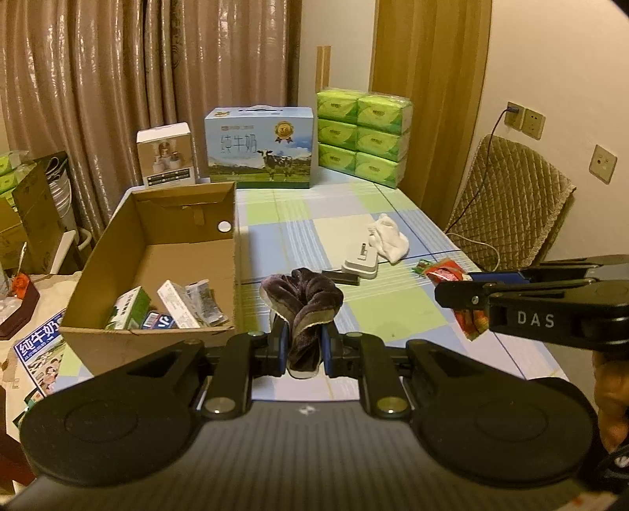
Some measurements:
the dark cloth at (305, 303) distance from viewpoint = 151 millimeters.
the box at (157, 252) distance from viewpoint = 545 millimeters.
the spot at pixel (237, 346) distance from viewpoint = 91 millimeters.
